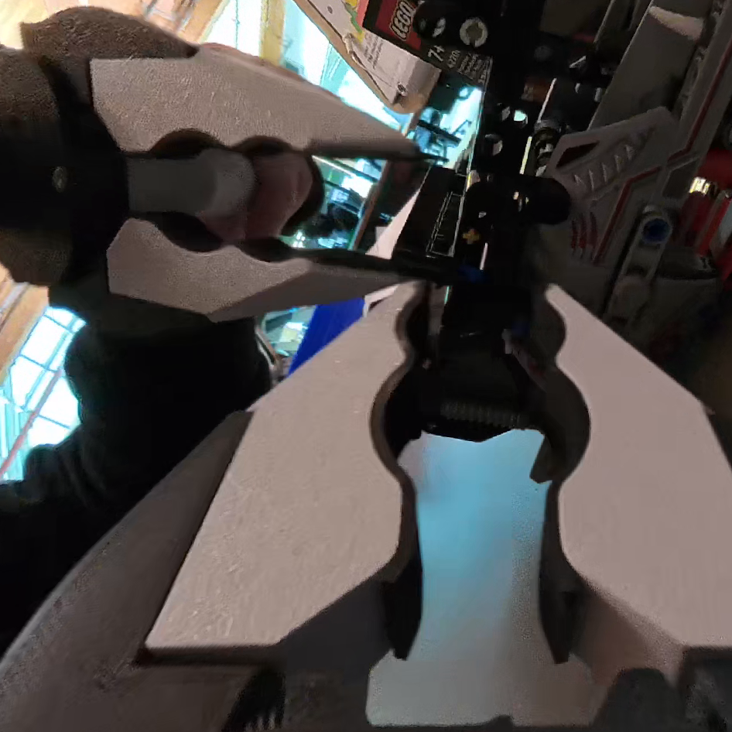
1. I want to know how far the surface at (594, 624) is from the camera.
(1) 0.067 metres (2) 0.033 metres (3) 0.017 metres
1
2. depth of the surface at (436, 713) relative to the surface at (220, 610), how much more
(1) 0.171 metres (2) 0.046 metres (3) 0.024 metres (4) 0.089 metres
1
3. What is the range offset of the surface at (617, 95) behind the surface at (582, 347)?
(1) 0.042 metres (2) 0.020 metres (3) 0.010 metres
2
